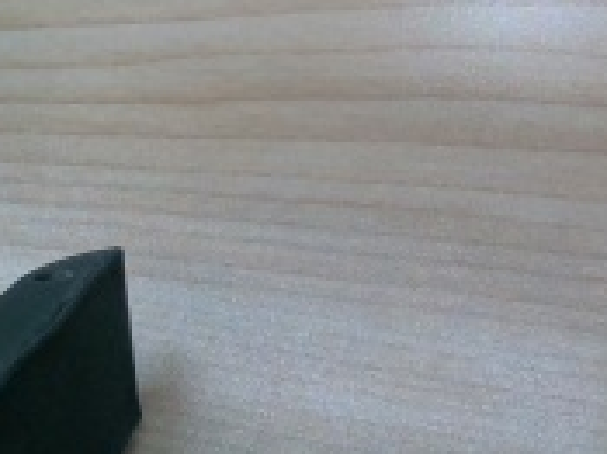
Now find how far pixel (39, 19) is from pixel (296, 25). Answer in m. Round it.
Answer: The distance from pixel (296, 25) to pixel (39, 19) is 0.05 metres.
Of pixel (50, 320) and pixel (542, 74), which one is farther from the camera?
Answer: Of pixel (542, 74) and pixel (50, 320), the more distant from the viewpoint is pixel (542, 74).
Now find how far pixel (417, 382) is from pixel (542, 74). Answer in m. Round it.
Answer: Between pixel (542, 74) and pixel (417, 382), the distance is 0.06 metres.
